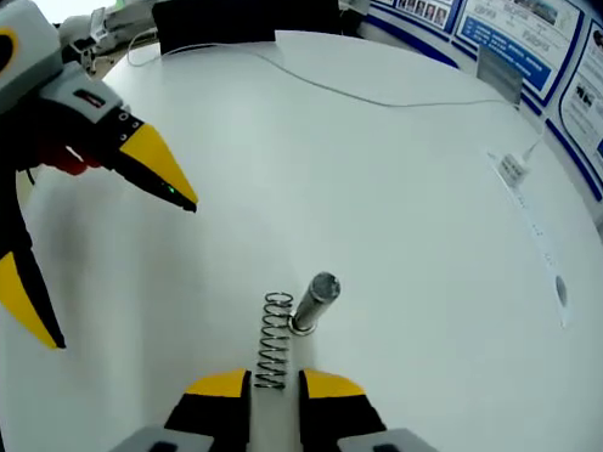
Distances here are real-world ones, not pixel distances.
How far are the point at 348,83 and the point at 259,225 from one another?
0.273 metres

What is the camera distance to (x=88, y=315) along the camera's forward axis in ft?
0.367

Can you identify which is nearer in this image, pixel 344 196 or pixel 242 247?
pixel 242 247

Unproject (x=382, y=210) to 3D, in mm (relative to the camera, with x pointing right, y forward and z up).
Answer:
(62, 191, 12)

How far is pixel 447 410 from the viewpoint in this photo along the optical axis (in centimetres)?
11.2

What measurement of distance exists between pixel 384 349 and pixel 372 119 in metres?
0.238

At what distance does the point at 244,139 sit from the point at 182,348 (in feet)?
0.578

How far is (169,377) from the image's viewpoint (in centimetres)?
10.5

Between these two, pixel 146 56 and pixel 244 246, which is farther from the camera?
pixel 146 56

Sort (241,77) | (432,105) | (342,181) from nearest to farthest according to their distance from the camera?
(342,181) < (241,77) < (432,105)

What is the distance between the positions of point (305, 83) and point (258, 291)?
0.913 feet

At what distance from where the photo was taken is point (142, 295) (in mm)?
128

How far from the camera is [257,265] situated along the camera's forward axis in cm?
15.1

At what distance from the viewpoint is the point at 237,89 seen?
0.273m

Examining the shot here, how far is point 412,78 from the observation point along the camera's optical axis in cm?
40.5

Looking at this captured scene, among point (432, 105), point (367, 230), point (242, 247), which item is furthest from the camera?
point (432, 105)

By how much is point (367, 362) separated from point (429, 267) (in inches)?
3.30

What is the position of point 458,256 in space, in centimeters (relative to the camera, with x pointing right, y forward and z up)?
(12.9, 17.9, -2.2)

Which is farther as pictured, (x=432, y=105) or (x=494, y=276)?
(x=432, y=105)

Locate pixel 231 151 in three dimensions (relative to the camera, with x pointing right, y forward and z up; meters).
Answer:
(-0.058, 0.205, 0.064)

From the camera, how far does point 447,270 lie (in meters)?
0.170

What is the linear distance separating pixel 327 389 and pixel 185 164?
0.189 metres

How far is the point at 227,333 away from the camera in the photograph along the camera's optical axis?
125mm
